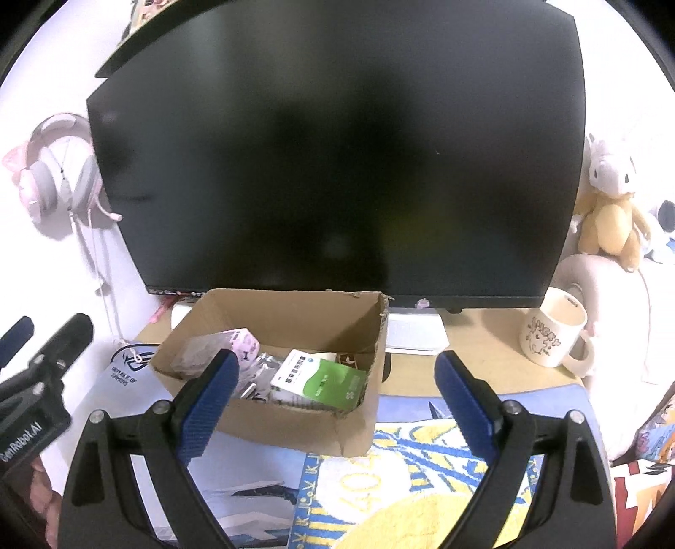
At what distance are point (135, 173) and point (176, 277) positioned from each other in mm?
169

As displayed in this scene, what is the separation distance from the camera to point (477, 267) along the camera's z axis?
0.828 ft

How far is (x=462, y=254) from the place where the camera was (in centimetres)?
24.8

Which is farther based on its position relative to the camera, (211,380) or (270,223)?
(270,223)

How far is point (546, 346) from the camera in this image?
10.56 inches

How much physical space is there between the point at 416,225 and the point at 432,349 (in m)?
0.184

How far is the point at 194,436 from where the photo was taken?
0.062 m

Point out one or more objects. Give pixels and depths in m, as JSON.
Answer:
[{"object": "monitor", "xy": [337, 148], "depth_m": 0.207}]

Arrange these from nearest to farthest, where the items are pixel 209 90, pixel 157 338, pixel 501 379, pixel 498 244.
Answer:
pixel 209 90 → pixel 498 244 → pixel 501 379 → pixel 157 338

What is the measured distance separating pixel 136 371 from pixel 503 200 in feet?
1.887

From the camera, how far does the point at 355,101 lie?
7.02 inches

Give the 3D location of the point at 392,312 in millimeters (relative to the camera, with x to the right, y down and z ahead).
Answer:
(72, 41, 327)

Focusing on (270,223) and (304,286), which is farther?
(304,286)

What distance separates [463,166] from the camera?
0.195 meters

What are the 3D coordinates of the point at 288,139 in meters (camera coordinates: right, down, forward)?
(-0.043, -0.127, 0.208)

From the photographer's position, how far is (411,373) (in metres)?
0.322

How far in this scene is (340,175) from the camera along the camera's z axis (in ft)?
0.731

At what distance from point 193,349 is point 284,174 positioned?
21.5 centimetres
